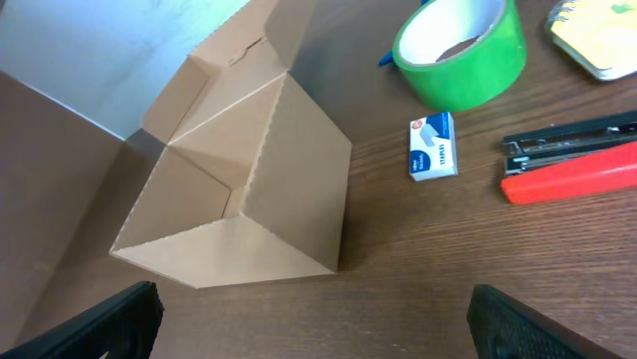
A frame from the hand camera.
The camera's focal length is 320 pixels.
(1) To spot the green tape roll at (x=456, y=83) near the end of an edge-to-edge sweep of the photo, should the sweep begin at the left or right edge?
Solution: left
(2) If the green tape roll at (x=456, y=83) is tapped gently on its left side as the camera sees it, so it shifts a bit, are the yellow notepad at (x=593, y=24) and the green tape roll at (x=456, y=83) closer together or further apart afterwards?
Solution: closer together
